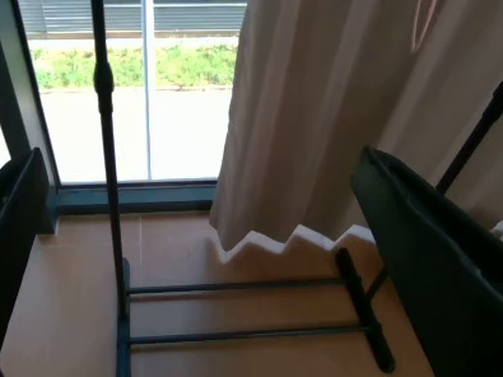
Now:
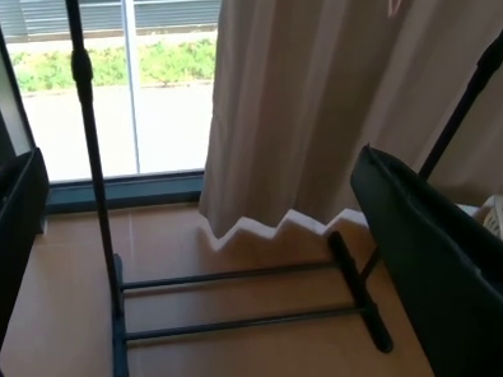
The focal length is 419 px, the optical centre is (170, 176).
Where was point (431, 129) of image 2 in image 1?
[447, 151]
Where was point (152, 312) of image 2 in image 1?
[155, 317]
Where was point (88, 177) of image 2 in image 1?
[102, 180]
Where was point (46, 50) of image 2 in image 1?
[64, 48]
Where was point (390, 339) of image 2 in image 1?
[392, 359]
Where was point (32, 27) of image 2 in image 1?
[52, 25]
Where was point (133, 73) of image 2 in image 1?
[149, 77]
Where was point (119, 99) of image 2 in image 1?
[133, 101]
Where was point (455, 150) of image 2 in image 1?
[470, 174]
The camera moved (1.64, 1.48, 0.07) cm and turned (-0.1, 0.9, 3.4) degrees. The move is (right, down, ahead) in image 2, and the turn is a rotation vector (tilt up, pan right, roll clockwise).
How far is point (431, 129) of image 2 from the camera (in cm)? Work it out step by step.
In image 1: (447, 151)
Lens distortion: small
Without the rotation = (447, 151) rotated by (0.1, -0.9, -3.4) degrees = (436, 134)
Shift in x = 436 - 431 = 5 px, too small to triangulate
Estimated depth: about 114.6 cm
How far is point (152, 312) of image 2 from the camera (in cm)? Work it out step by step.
In image 1: (155, 317)
Lens distortion: small
Without the rotation = (155, 317) rotated by (0.1, -0.9, -3.4) degrees = (157, 317)
Shift in x = 157 - 152 = 5 px, too small to triangulate
Estimated depth: about 124.4 cm
